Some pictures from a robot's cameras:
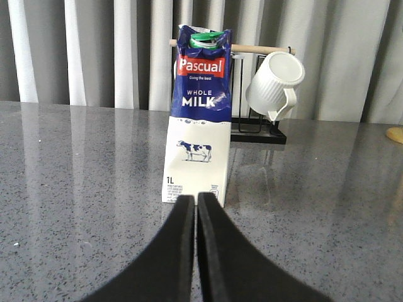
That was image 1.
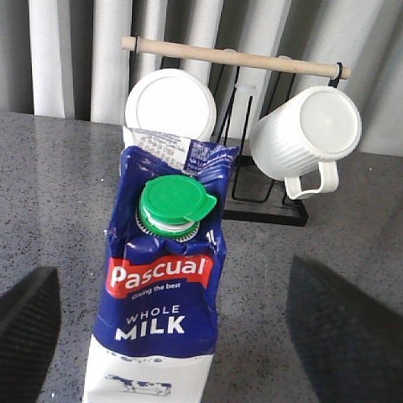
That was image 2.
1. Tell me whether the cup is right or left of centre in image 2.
Right
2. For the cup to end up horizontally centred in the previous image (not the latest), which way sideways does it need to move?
Left
